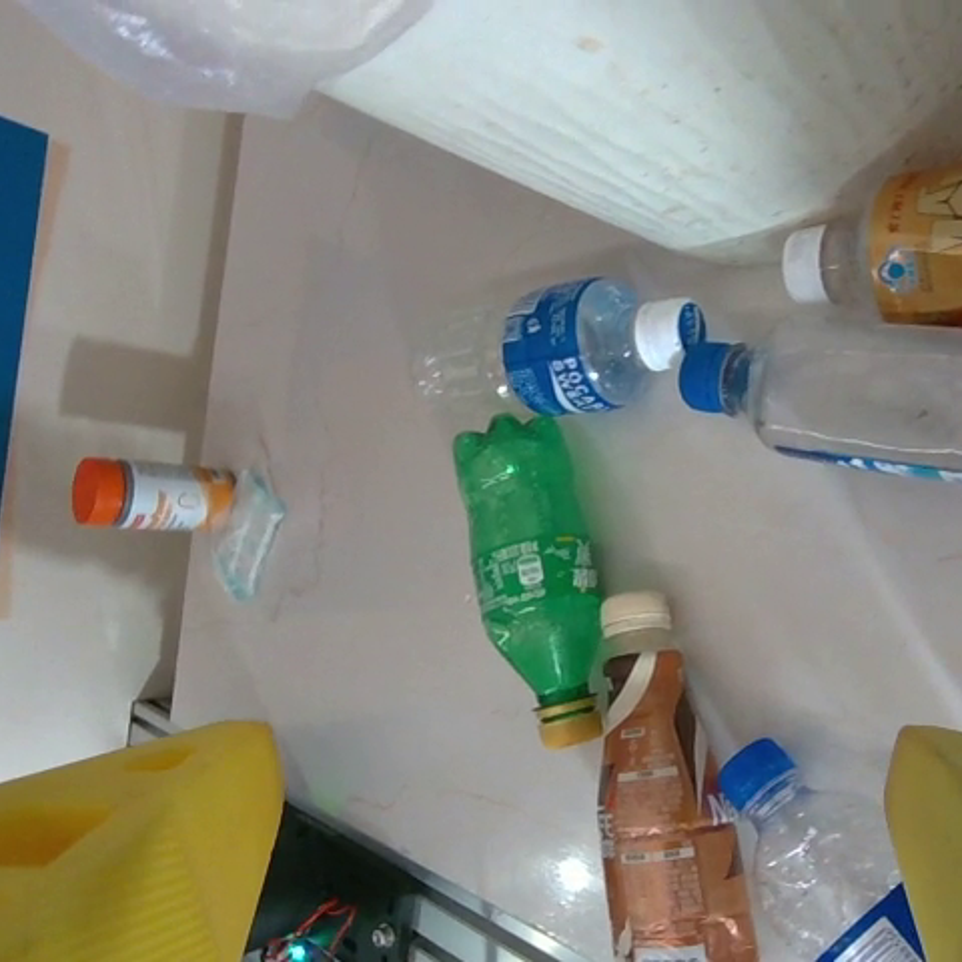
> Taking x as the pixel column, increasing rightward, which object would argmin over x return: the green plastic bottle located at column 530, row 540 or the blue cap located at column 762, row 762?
the green plastic bottle
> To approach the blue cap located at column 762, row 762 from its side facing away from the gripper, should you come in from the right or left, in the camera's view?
right
